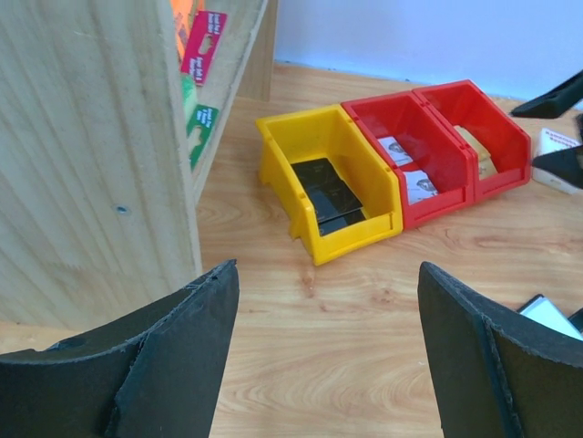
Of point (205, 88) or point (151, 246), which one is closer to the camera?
point (151, 246)

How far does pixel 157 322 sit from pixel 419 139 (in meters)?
0.53

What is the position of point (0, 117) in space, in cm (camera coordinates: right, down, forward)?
(-12.1, -4.2, 17.6)

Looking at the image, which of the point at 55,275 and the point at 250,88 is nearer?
the point at 55,275

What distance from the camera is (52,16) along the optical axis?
0.14 m

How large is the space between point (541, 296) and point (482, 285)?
0.246 ft

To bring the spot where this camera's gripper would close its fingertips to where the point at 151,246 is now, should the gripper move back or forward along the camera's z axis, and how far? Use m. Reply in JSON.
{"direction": "forward", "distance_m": 0.098}

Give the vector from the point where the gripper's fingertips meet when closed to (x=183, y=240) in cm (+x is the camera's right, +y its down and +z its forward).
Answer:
(-7.6, -0.6, 8.9)

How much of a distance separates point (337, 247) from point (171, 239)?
22.7cm

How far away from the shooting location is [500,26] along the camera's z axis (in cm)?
64.1

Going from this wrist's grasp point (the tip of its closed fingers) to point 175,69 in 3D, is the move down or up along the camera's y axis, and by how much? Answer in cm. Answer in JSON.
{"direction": "up", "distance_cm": 7.5}

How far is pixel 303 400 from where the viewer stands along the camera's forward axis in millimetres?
365

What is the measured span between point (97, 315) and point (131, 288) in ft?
0.24

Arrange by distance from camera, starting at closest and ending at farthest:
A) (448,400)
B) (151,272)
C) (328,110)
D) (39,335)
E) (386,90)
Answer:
(448,400), (151,272), (39,335), (328,110), (386,90)

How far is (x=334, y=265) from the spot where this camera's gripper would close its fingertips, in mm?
311

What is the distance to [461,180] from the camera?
1.635ft

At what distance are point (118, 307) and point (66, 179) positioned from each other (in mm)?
157

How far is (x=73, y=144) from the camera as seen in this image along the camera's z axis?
0.18m

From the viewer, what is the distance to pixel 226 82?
286 mm

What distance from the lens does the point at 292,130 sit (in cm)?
49.4

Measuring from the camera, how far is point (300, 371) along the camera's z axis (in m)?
0.38

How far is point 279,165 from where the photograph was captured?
43.8 centimetres

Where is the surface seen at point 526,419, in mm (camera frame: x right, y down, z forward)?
(40, 35, 63)

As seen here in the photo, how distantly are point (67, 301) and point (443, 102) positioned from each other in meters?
0.54

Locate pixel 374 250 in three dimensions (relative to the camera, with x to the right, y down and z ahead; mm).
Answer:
(103, 38, 474)

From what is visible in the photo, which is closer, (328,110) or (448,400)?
(448,400)

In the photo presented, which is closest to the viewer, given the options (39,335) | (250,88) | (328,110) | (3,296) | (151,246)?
(151,246)
